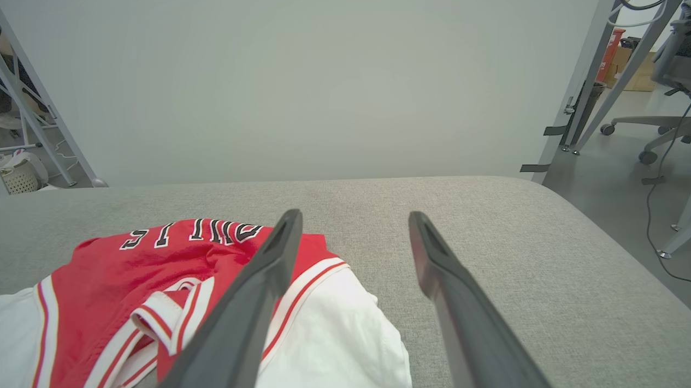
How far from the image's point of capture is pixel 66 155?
1.333 meters

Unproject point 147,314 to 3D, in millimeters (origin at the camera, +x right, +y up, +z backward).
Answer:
(-130, -79, -172)

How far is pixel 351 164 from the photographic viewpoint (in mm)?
610

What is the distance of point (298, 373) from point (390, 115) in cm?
46.9

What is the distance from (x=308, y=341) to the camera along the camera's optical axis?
0.666ft

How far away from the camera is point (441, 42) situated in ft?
1.506

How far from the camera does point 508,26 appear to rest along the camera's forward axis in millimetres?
437

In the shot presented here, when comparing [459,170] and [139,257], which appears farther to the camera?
[459,170]

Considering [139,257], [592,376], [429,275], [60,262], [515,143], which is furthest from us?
[515,143]

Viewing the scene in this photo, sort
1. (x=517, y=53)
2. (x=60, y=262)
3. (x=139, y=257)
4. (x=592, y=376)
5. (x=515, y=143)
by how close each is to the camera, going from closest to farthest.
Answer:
(x=592, y=376) → (x=139, y=257) → (x=60, y=262) → (x=517, y=53) → (x=515, y=143)

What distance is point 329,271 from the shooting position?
22.6 centimetres

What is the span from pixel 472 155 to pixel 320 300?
19.59 inches

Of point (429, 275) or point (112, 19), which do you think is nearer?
point (429, 275)

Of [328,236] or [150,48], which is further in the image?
[150,48]

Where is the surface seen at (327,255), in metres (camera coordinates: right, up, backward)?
(-0.017, -0.056, -0.245)

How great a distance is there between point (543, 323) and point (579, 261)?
0.356ft

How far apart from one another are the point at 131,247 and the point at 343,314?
0.209 metres

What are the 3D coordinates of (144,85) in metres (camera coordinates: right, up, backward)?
(-0.421, 0.228, -0.546)

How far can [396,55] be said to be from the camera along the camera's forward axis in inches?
18.75

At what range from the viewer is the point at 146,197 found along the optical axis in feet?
1.285

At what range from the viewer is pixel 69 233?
32.5cm

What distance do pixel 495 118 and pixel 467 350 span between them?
1.873 ft

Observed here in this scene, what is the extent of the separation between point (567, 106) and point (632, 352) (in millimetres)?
472
